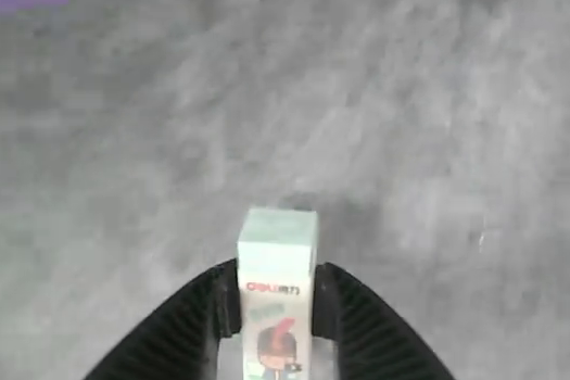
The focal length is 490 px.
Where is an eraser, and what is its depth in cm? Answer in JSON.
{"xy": [283, 368], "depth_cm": 12.7}
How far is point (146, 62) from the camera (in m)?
0.111
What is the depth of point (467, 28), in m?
0.098
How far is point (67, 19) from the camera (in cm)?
10.8
